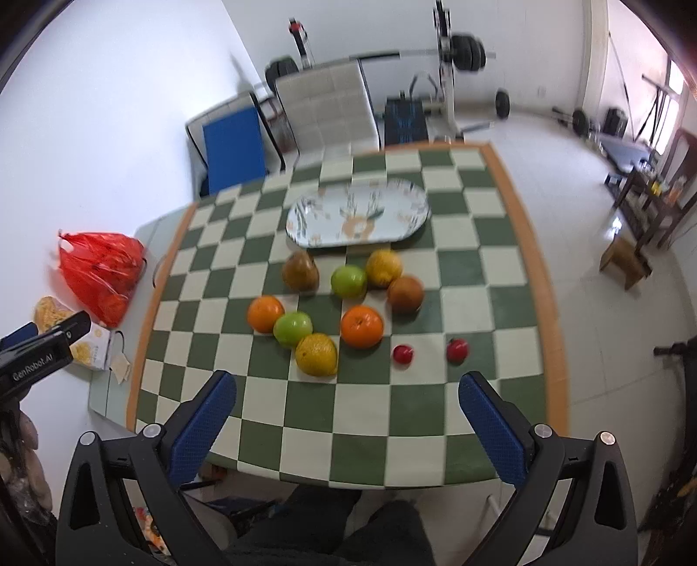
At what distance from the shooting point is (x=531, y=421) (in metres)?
0.29

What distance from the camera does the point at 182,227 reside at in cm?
67.5

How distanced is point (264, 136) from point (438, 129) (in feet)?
4.66

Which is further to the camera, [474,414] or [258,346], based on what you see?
[258,346]

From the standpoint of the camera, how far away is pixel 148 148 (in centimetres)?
78.6

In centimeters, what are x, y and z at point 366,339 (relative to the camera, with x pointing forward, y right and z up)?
(37.1, 2.8, -6.1)

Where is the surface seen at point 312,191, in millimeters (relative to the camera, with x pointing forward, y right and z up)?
(585, -78, 240)

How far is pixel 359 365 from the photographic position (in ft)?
1.28

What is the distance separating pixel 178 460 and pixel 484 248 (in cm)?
48.5

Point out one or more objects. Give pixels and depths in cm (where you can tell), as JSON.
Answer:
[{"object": "green-and-cream checkered table", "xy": [500, 278], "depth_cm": 39.1}, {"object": "barbell rack", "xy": [444, 57]}, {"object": "oval patterned plate", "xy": [409, 204], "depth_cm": 48.8}, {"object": "fruits", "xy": [349, 282], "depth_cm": 40.3}]

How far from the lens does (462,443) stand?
0.30m

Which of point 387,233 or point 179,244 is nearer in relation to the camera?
point 387,233

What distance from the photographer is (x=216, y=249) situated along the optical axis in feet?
1.92

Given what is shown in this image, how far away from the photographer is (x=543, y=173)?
1333 mm

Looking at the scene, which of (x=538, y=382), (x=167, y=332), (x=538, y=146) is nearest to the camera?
(x=538, y=382)

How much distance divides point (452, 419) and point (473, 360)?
91 millimetres

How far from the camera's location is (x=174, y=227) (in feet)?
2.27

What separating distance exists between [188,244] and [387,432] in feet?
2.14
